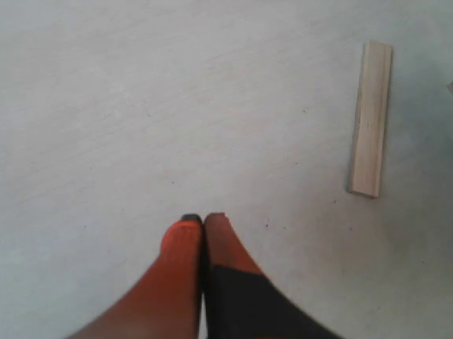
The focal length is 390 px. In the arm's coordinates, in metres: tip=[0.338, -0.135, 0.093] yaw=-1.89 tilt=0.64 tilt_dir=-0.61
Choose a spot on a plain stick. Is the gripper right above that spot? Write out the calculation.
Plain stick: pixel (368, 118)
Spot straight below the gripper: (166, 239)
Offset right in the picture ≈ 0.125 m
Offset up in the picture ≈ 0.074 m
Picture right, in the arm's axes = (cos(yaw), sin(yaw)) = (cos(-1.89), sin(-1.89)) = (-0.314, -0.949)
Picture up, in the arm's axes = (-sin(yaw), cos(yaw)) = (0.949, -0.314)
Move = offset right × picture right + offset up × picture up = 0.125 × (-0.314, -0.949) + 0.074 × (0.949, -0.314) = (0.031, -0.142) m
Goal = tip + move = (0.338, -0.135) + (0.031, -0.142) = (0.369, -0.277) m
Distance to move = √(0.031² + (-0.142)²) = 0.145 m
Lined up (within 0.02 m)? 0.145 ≥ 0.02, so no
